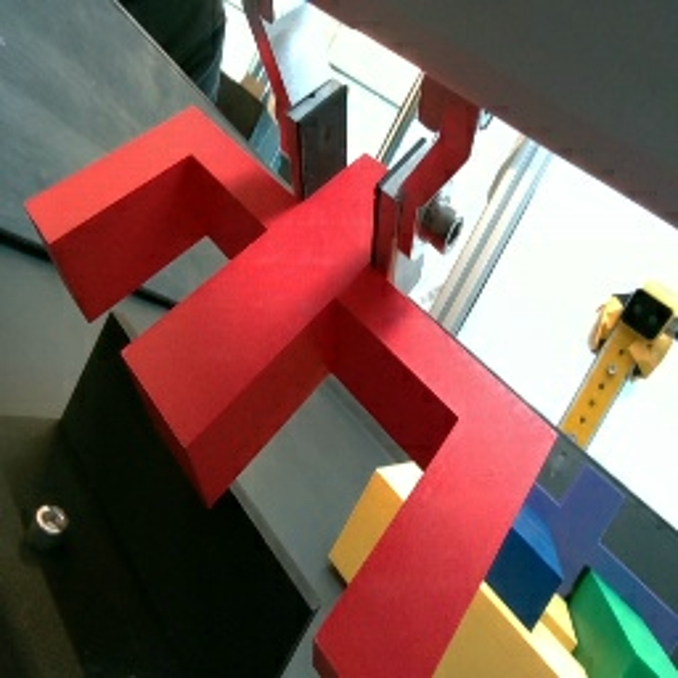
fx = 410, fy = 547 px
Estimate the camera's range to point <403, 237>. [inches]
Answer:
5 in
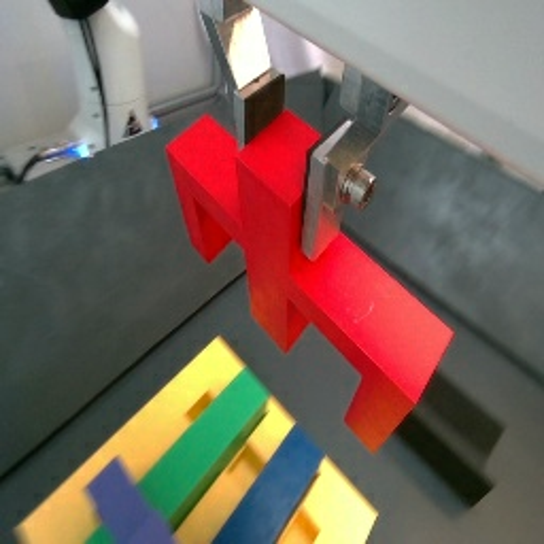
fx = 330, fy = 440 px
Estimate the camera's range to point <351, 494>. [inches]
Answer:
13 in
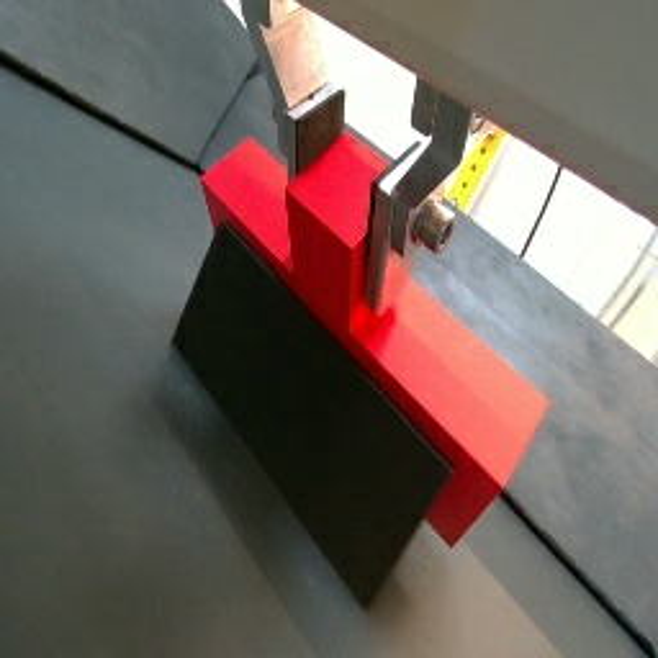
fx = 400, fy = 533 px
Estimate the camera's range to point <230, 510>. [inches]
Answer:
5 in
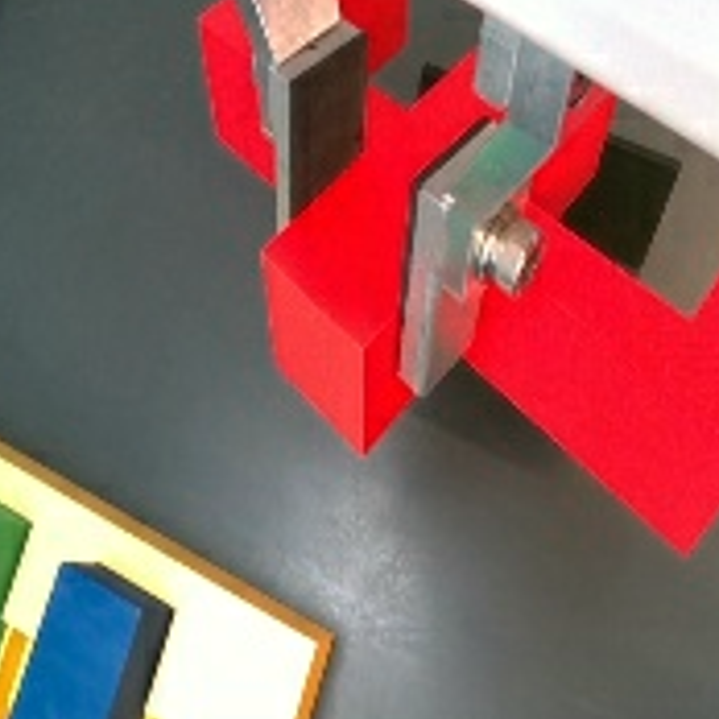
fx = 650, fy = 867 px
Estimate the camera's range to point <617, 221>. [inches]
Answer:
12 in
